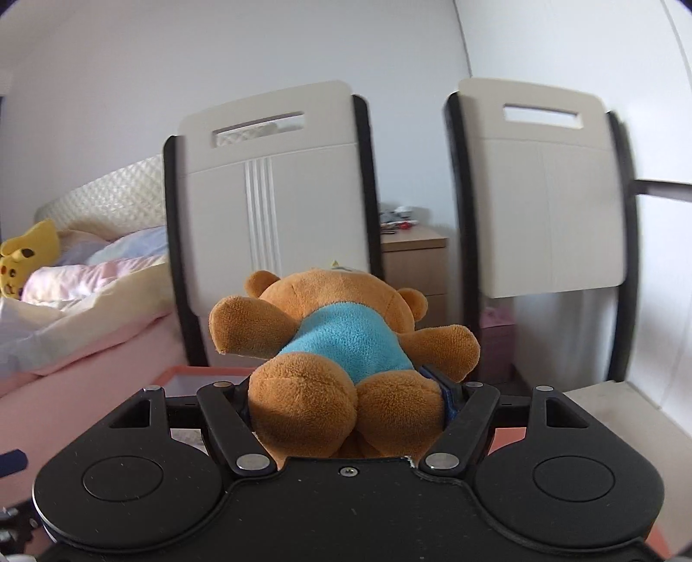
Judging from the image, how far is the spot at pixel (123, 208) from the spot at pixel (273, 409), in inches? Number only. 60
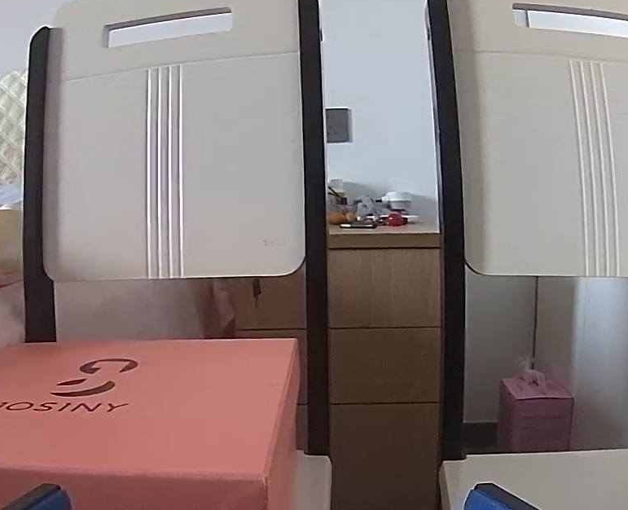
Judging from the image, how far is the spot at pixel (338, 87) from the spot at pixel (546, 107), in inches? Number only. 36
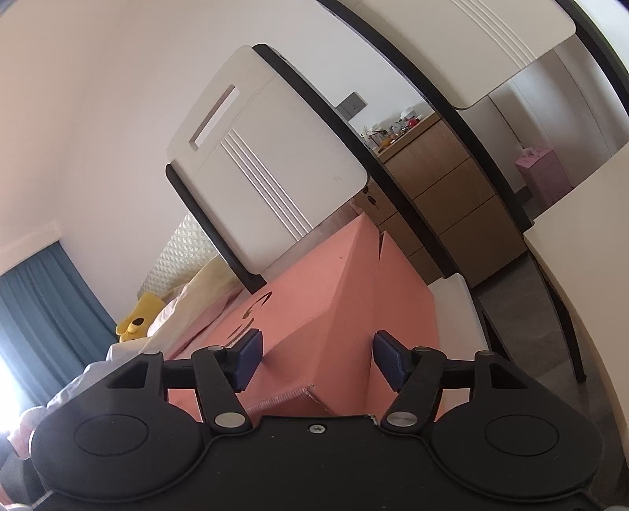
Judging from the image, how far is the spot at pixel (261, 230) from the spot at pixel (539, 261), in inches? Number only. 17
